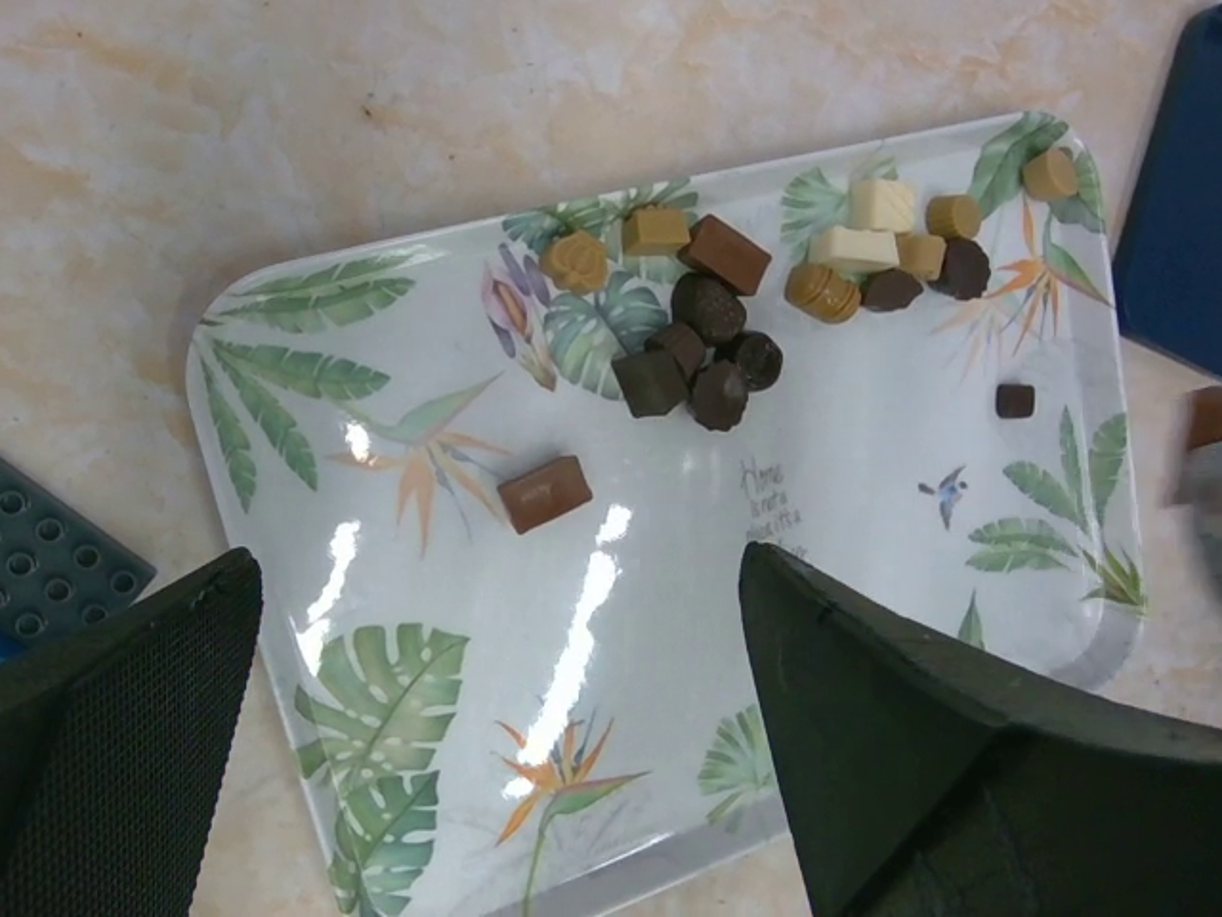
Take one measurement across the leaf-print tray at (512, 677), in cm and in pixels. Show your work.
Real size ≈ 30.8 cm
Opposite edges: (623, 192), (763, 842)
Size in the image = √((763 − 623)² + (842 − 192)²) = 665 px
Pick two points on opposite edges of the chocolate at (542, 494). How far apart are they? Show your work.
Real size ≈ 3.4 cm
Opposite edges: (508, 510), (583, 476)
Size in the image = √((583 − 508)² + (510 − 476)²) = 82 px
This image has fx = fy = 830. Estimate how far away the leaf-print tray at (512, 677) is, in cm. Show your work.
Depth = focal length × real size ÷ size in the image = 830 × 30.8 ÷ 665 = 38.4 cm
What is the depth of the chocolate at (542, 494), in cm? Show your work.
Depth = focal length × real size ÷ size in the image = 830 × 3.4 ÷ 82 = 34.4 cm
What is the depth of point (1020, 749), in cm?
6.9
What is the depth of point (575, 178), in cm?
35.4
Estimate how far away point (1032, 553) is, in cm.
43.7
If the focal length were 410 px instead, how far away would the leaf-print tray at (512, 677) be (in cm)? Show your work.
Depth = focal length × real size ÷ size in the image = 410 × 30.8 ÷ 665 = 19.0 cm
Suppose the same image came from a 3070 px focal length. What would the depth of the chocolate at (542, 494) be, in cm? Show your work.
Depth = focal length × real size ÷ size in the image = 3070 × 3.4 ÷ 82 = 127.3 cm
